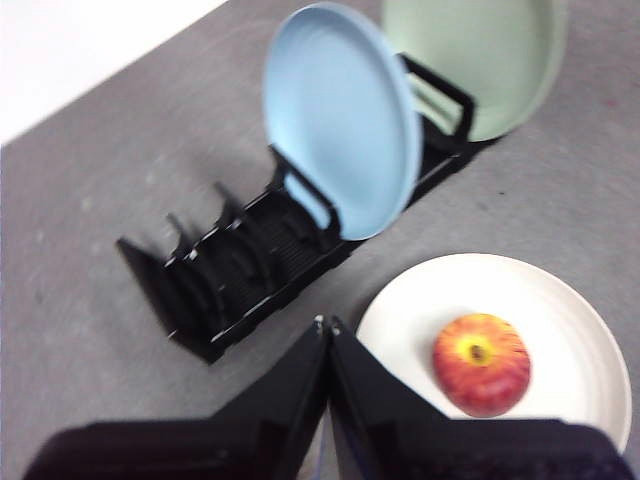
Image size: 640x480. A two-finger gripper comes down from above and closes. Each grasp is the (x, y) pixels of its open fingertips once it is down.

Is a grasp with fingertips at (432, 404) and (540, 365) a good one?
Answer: Yes

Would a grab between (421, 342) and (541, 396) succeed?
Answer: Yes

